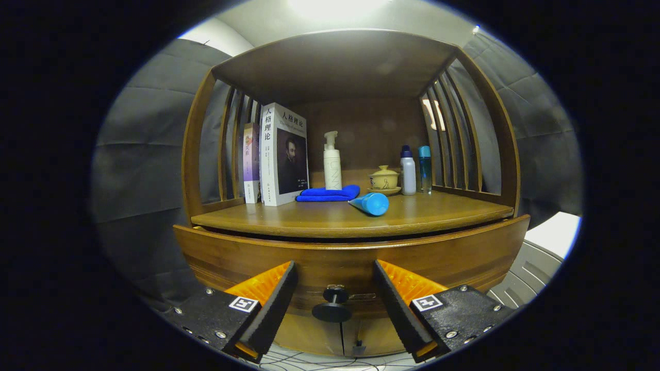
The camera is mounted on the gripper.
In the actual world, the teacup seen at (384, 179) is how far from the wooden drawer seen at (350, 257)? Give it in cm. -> Around 28.6 centimetres.
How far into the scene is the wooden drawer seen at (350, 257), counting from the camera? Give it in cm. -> Around 14.1 centimetres.
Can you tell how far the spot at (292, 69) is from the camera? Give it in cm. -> Around 29.0 centimetres.
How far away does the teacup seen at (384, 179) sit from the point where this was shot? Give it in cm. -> Around 38.7 centimetres.
